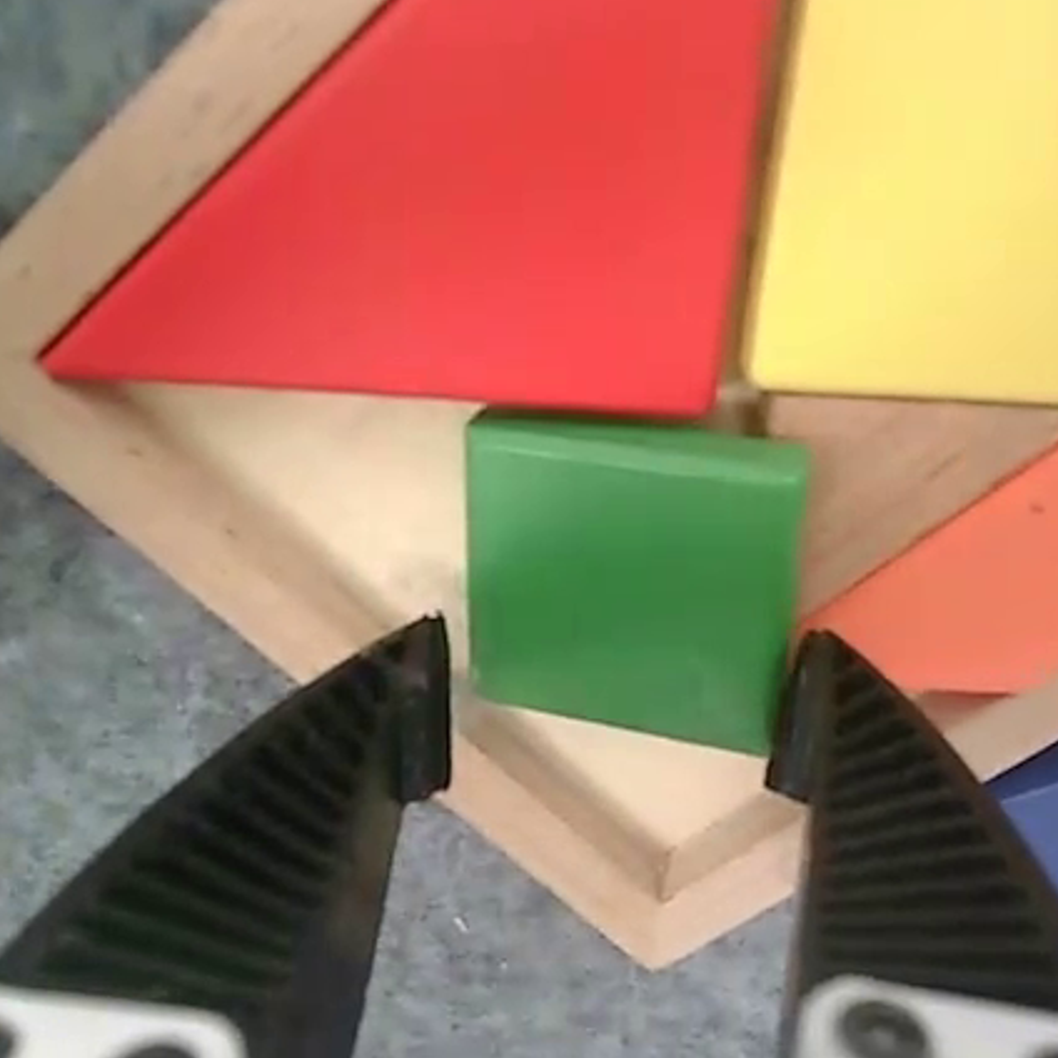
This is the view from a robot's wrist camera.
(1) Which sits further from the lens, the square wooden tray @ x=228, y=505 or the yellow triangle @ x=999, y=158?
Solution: square wooden tray
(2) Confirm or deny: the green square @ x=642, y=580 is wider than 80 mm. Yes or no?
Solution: no
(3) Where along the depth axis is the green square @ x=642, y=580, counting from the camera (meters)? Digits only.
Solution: 0.118
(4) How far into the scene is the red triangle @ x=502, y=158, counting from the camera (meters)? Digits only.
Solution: 0.103
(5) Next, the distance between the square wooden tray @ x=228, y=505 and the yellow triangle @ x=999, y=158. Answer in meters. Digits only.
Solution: 0.086
